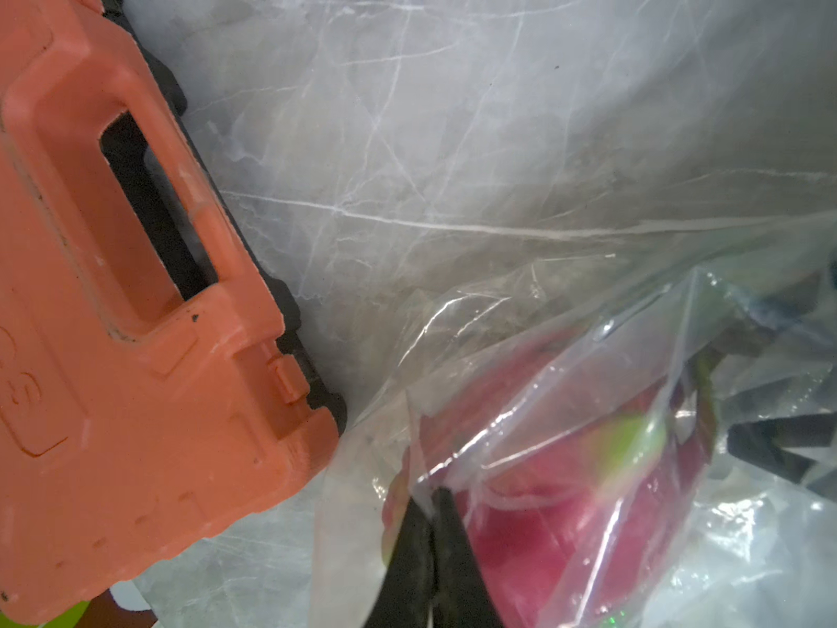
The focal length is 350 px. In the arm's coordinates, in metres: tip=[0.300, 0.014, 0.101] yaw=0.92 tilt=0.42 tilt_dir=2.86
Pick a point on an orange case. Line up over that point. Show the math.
Orange case: at (126, 424)
Spot straight below the gripper: (458, 397)
Offset right in the image: about -0.136 m
Offset up in the image: about 0.002 m
Image right, in the arm's axes = (cos(yaw), sin(yaw)) = (cos(0.92), sin(0.92)) = (0.606, 0.796)
Image up, in the arm's axes = (-sin(yaw), cos(yaw)) = (-0.796, 0.606)
Move = offset right * image right + offset up * image up = -0.136 * (0.606, 0.796) + 0.002 * (-0.796, 0.606) = (-0.084, -0.107) m
New position = tip + move = (0.300, 0.014) + (-0.084, -0.107) = (0.216, -0.093) m
Length of the move = sqrt((-0.084)^2 + (-0.107)^2) = 0.136 m
Lined up before moving (within 0.02 m)? 0.136 >= 0.02, so no
